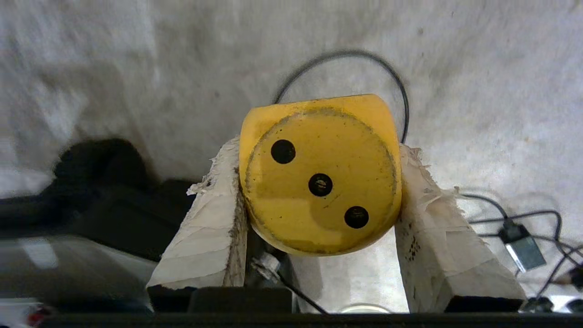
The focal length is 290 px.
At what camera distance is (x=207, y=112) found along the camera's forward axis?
0.45 metres

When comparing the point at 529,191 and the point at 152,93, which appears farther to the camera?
the point at 529,191

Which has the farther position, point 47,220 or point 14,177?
point 14,177

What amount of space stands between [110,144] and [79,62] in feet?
0.40

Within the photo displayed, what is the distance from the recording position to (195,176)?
0.51m

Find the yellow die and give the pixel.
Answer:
(320, 177)

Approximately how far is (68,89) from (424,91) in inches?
20.88

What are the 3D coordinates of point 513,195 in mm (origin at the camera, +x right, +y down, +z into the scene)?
(405, 55, 525)

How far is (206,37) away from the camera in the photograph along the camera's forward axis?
393 mm

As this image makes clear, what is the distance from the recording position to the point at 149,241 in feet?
0.95

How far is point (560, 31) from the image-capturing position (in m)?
0.38

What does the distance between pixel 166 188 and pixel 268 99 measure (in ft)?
0.72

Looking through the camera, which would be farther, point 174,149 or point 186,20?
point 174,149

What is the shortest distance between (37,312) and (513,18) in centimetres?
66.5

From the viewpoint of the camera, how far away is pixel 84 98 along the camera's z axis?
445mm

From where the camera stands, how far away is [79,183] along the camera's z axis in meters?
0.34

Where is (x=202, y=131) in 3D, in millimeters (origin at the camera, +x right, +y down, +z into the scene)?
(-142, -53, 467)

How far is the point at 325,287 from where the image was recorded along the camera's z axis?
2.209 ft
